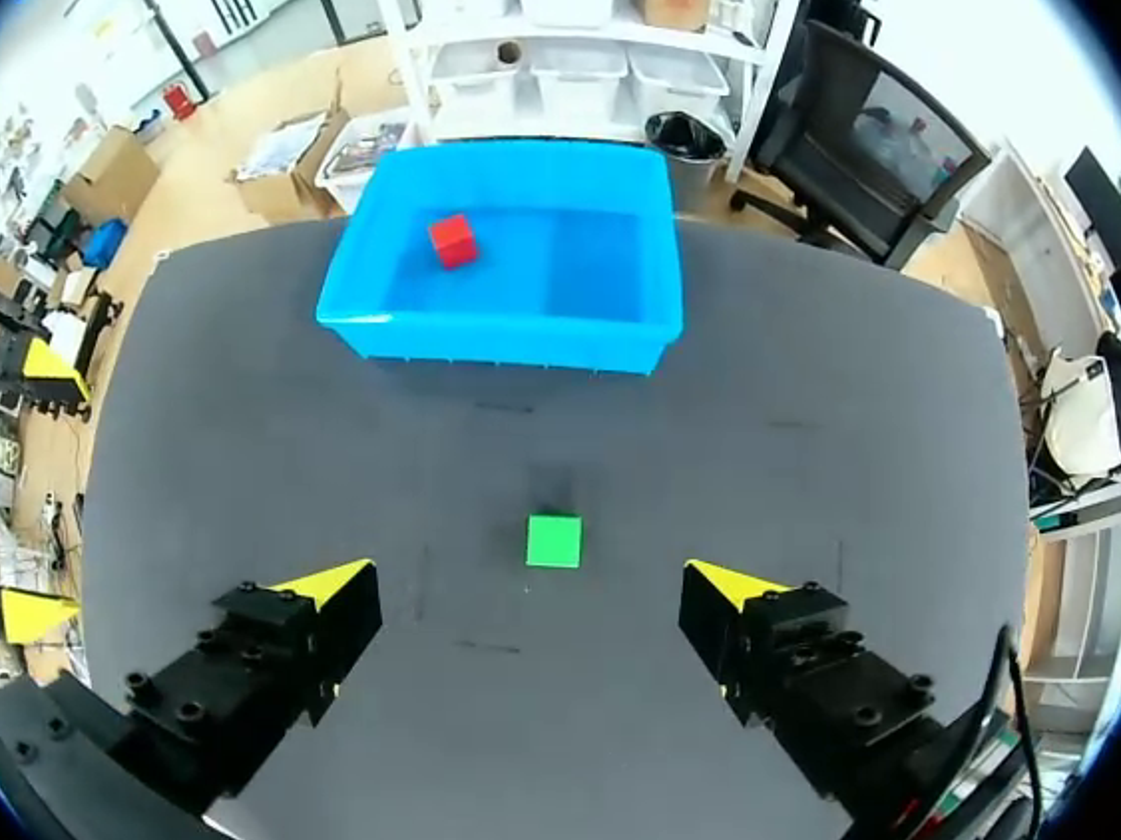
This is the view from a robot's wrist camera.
> Is the green cube seen at 552,534 narrow enough for a parallel gripper with a 2 inches stroke?
1) No
2) Yes
2
> Vertically in the frame, which direction is the green cube seen at 552,534 from the blue plastic box seen at 574,283: down or up?
1) up
2) down
2
> in the photo, does the red cube seen at 454,243 have to go down or up to get to the green cube seen at 552,534?
1) up
2) down
2
